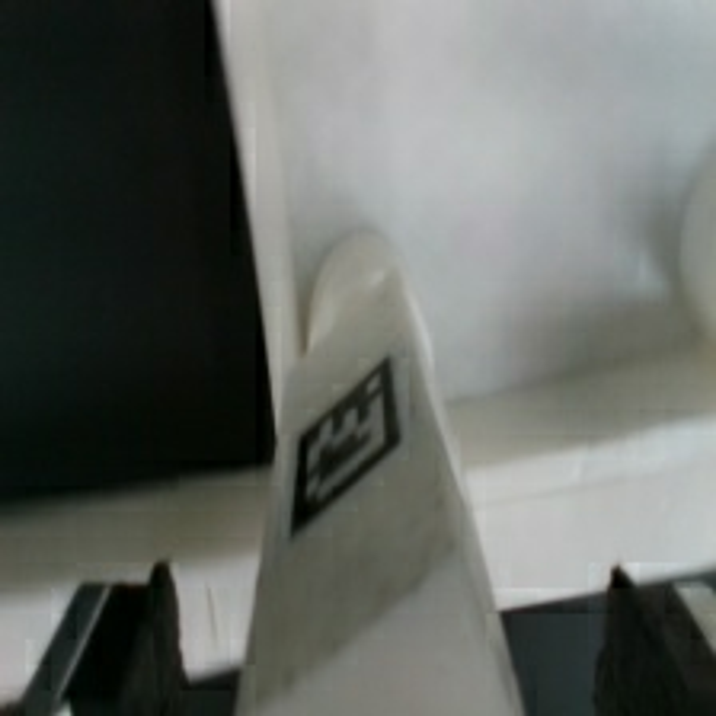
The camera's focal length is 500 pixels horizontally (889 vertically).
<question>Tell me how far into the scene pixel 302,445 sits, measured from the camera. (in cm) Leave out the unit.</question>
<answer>9.6</answer>
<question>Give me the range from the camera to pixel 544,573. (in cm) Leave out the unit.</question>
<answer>14.7</answer>
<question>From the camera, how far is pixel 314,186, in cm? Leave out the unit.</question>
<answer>14.5</answer>
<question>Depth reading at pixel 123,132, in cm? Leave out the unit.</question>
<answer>14.0</answer>
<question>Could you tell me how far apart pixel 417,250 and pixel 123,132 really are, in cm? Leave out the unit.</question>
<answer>8.5</answer>
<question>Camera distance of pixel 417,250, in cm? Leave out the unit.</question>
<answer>15.1</answer>
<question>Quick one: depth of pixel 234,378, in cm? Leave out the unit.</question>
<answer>15.7</answer>
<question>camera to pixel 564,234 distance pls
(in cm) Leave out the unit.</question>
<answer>15.3</answer>
